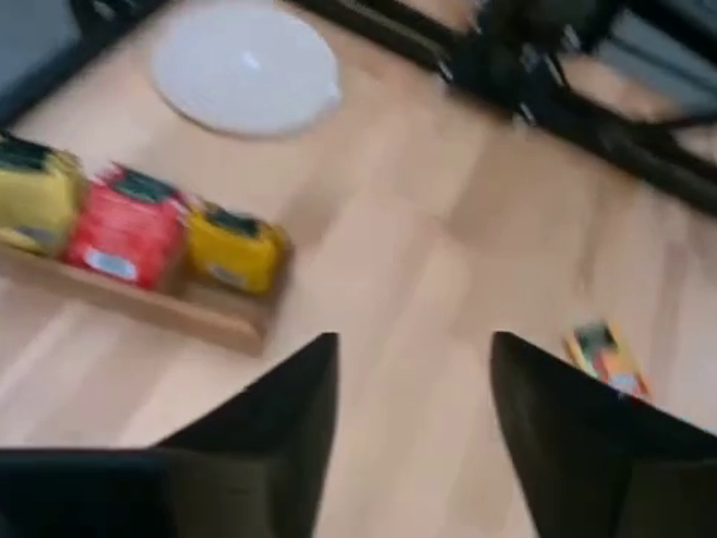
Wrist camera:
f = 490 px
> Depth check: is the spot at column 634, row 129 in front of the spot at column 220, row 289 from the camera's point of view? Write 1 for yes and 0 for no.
0
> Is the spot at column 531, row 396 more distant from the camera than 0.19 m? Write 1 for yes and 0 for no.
0
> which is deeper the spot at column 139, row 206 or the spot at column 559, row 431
The spot at column 139, row 206.
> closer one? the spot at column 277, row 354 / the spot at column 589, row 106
The spot at column 277, row 354.
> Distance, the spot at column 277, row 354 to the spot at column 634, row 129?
0.475 m.
